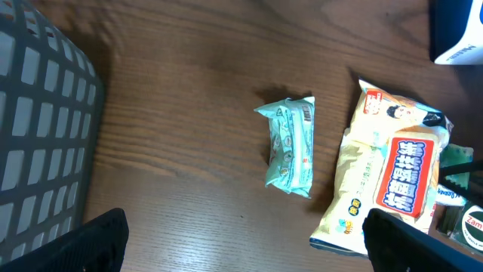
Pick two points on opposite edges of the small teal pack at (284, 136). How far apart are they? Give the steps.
Actual size ≈ 10.6 cm
Edges: (284, 100), (284, 190)
Apparent size = 190 - 100 = 90 px
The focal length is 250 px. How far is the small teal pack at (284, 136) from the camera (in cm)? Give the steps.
Distance = focal length * actual size / apparent size = 250 * 10.6 / 90 = 29.4 cm
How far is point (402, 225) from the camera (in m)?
0.076
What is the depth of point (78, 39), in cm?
31.4
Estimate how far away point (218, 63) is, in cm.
32.3
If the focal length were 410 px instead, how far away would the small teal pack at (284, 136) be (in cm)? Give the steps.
Distance = focal length * actual size / apparent size = 410 * 10.6 / 90 = 48.3 cm
